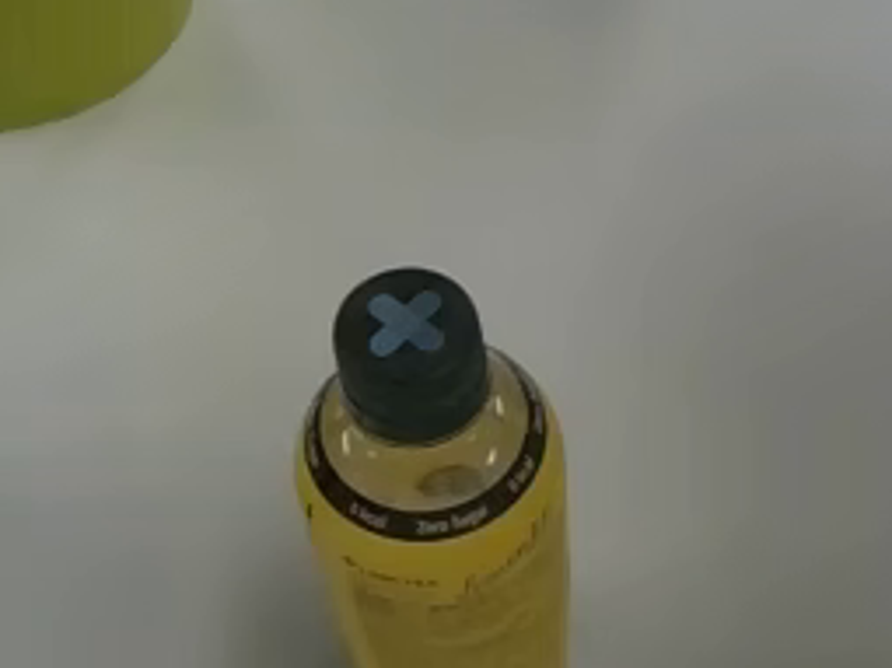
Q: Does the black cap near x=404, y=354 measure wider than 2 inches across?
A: no
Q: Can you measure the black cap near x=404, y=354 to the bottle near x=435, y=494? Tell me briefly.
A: Just about 1.5 inches.
